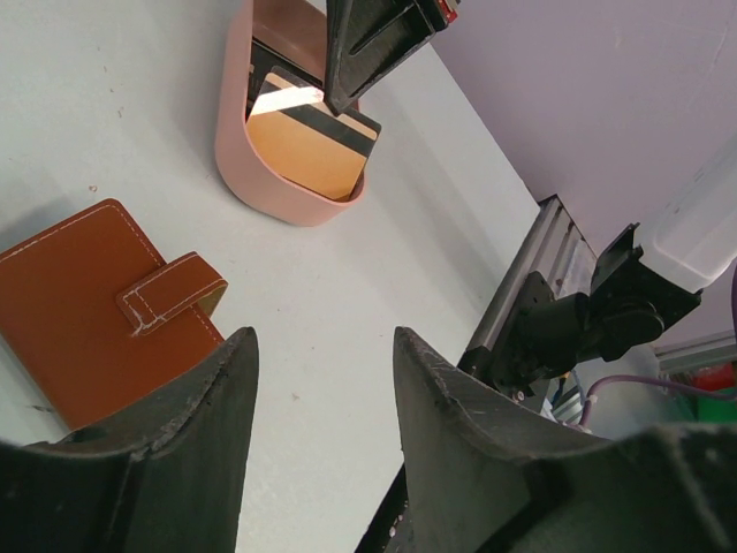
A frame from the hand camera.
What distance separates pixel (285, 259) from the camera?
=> 12.9 in
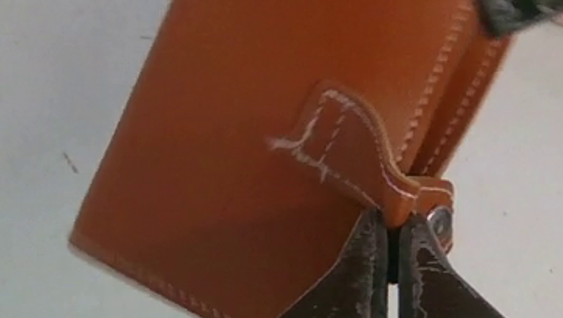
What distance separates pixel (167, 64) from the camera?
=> 6.6 in
